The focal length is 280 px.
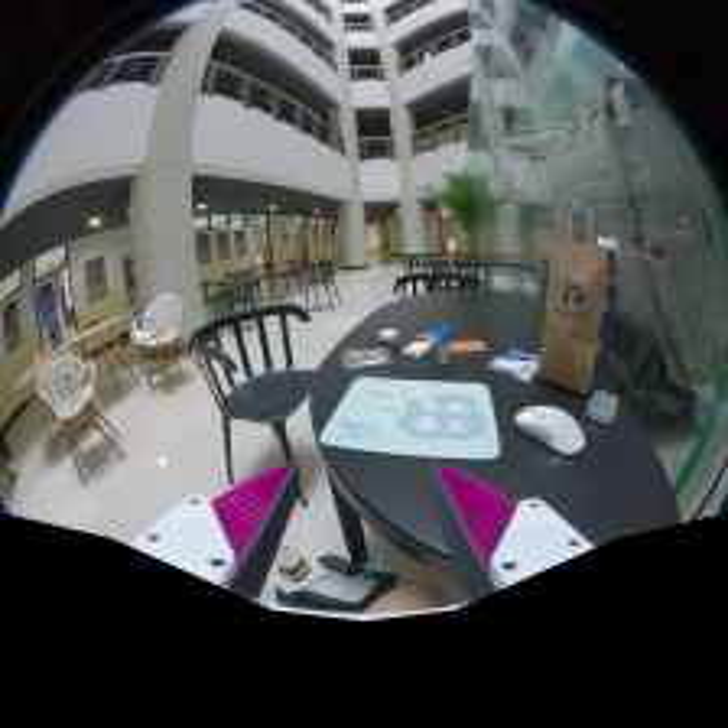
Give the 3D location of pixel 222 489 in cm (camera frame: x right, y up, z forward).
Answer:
(-73.3, -65.2, 123.2)

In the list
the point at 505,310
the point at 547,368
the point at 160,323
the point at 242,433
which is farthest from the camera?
the point at 160,323

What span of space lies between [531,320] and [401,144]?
7879mm

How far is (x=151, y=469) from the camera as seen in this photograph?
51.27 inches

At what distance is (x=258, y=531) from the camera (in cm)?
8.8

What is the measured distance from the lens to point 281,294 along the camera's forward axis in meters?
6.12

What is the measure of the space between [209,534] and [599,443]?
0.48 meters

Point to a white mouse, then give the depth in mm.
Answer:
[547,427], 332 mm

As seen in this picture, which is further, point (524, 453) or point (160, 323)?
point (160, 323)

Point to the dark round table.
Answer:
[602,482]

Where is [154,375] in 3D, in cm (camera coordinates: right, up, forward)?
(-250.7, -14.9, 270.2)

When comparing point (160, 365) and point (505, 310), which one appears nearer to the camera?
point (505, 310)

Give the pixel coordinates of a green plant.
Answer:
(466, 219)

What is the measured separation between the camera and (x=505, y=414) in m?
0.42

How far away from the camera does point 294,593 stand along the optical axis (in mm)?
585

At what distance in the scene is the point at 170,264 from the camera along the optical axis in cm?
271.5

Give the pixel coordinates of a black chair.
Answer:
[255,352]

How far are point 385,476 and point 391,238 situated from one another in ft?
28.43

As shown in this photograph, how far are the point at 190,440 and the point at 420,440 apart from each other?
181.1 centimetres

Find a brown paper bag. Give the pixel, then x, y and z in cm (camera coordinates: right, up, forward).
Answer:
[576, 320], at (38.6, 7.8, 40.5)

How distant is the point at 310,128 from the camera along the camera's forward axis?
4.73 meters

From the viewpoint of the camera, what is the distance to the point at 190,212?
2.77m
